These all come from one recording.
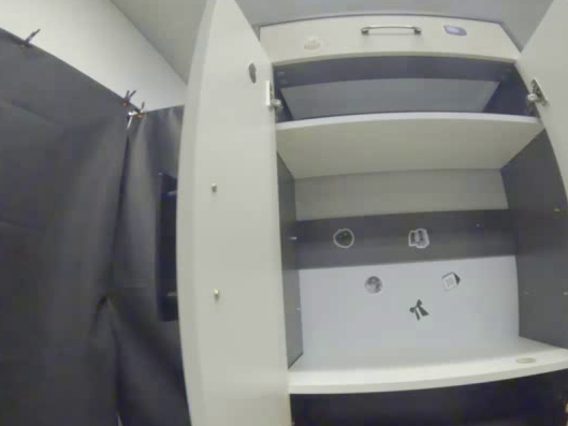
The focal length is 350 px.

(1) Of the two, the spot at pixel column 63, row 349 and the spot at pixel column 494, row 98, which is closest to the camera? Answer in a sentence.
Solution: The spot at pixel column 494, row 98 is nearer the lens.
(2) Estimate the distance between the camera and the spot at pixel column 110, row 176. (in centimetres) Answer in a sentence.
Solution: It's 119.2cm away.
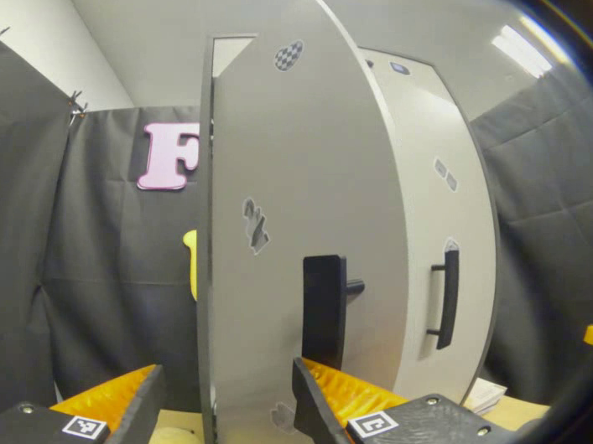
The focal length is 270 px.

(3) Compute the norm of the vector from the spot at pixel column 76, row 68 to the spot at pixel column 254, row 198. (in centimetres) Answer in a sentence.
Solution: I'd say 226.1cm.
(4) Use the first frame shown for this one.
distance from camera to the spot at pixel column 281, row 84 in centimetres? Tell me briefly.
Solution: Depth: 69.2cm.
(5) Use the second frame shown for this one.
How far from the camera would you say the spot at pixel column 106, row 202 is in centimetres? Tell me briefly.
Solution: Around 77.5cm.
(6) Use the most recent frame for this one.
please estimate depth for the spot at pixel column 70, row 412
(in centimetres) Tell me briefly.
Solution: Roughly 5.0cm.
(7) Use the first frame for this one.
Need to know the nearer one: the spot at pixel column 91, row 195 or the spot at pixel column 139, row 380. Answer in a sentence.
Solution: That's the spot at pixel column 139, row 380.
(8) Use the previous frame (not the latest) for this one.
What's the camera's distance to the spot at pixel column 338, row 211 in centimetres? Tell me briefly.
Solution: Depth: 80.6cm.
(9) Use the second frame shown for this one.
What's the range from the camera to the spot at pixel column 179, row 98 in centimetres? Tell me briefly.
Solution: Estimated at 265.8cm.
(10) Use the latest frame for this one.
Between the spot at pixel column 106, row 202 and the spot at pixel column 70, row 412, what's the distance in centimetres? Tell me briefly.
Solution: Best guess: 94.8cm.
